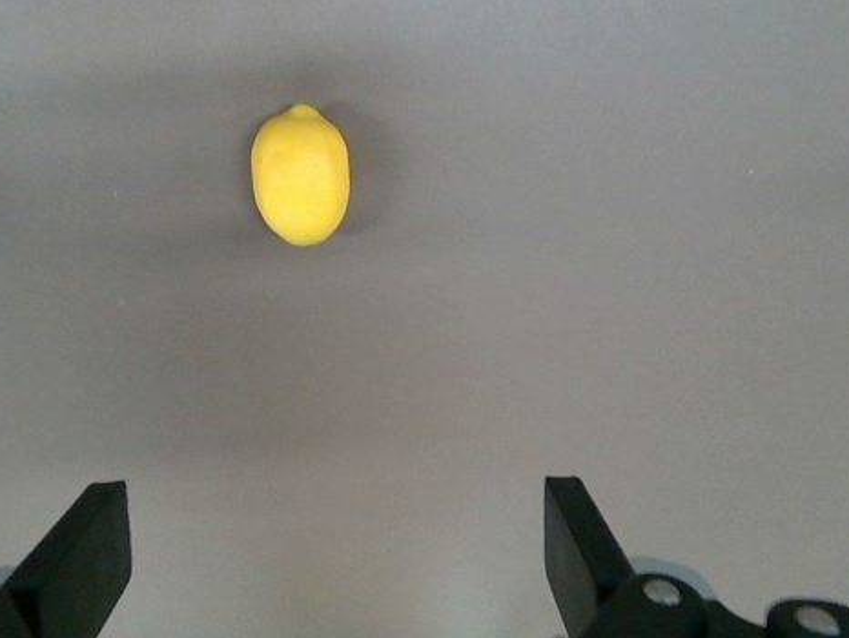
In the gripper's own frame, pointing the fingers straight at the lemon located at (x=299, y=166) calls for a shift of 4 centimeters to the left and 7 centimeters up.
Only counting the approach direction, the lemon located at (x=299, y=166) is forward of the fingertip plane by 28 centimeters.
